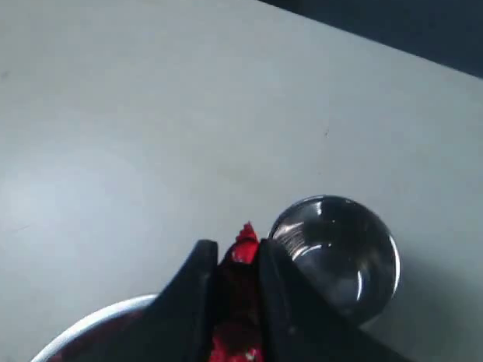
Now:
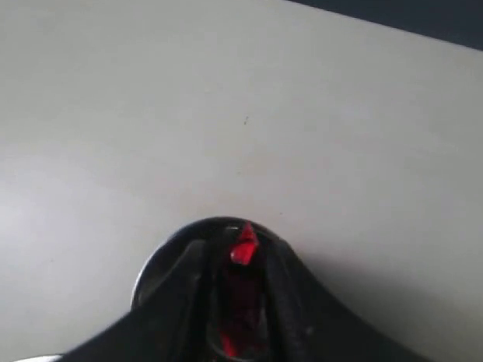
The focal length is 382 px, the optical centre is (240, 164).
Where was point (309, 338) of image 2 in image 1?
on the gripper
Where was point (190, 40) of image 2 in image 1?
[284, 63]
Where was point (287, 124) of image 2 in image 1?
[362, 137]
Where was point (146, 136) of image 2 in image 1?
[244, 135]
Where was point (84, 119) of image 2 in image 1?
[194, 117]
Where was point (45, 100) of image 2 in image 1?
[162, 98]
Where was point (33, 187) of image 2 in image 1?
[151, 165]
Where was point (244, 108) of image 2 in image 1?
[326, 121]
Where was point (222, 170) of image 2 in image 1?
[306, 168]
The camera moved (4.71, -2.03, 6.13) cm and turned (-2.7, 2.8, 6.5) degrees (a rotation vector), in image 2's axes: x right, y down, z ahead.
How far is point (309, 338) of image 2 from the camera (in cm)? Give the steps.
Match in image 1: it moves with the camera, so can't triangulate
Depth by eye ≈ 6.8 cm
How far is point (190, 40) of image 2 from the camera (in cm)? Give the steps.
Match in image 1: (284, 63)
Lens distortion: small
With the camera's turn undone = (284, 63) rotated by (2.7, -2.8, -6.5) degrees = (253, 41)
Shift in x = 253 - 190 = 63 px
Pixels from centre = 253 - 240 = 13 px
Depth = (focal length * move right - pixels from centre * move ahead) / shift = (382 * 4.71 - 13 * 6.13) / 63 = (1799.22 - 79.69) / 63 = 1719.53 / 63 = 27.3 cm
